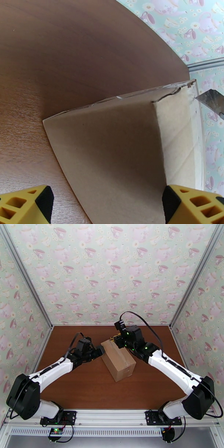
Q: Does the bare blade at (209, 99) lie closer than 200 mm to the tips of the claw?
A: yes
